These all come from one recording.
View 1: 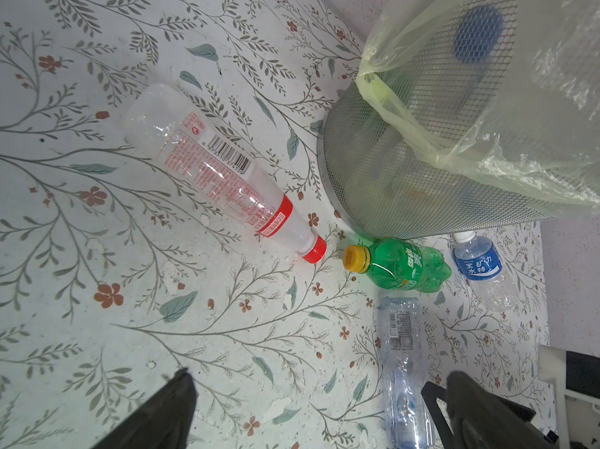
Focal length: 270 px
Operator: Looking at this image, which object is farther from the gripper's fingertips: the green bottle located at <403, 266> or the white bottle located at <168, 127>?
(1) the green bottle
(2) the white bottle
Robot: 1
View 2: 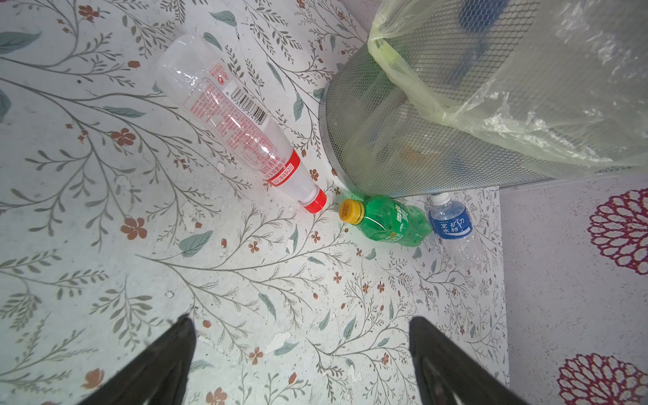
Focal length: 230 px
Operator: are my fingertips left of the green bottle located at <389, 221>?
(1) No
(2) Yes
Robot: 2
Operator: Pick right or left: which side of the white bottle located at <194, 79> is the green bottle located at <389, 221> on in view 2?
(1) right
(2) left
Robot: 1
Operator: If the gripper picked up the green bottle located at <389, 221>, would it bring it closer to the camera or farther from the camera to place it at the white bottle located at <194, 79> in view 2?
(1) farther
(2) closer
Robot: 2
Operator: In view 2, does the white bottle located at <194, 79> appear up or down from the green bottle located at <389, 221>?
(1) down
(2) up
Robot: 2
